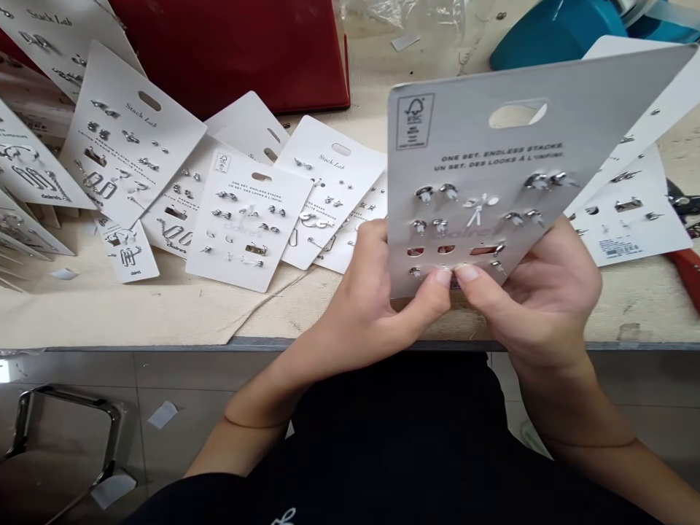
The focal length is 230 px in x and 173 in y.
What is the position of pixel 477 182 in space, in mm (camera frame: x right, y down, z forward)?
(45, -38, 82)

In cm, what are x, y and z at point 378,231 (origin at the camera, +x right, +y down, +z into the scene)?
(1.3, -1.8, 10.4)

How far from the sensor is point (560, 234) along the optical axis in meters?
0.104

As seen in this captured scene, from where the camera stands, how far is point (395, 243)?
10.8 centimetres

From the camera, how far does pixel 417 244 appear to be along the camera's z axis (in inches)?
4.32

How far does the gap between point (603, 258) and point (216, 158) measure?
0.296 meters

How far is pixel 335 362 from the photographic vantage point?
0.439ft

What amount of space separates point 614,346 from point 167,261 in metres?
0.409

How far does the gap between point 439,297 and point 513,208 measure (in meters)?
0.061

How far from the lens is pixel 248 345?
221 mm

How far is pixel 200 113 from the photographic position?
6.70 inches

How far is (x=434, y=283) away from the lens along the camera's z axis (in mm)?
123

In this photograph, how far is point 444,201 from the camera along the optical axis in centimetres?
8.8

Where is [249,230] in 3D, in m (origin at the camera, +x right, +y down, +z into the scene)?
(-0.080, -0.033, 0.183)

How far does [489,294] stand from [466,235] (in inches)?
1.56

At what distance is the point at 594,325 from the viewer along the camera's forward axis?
194mm

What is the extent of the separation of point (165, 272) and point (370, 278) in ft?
0.711
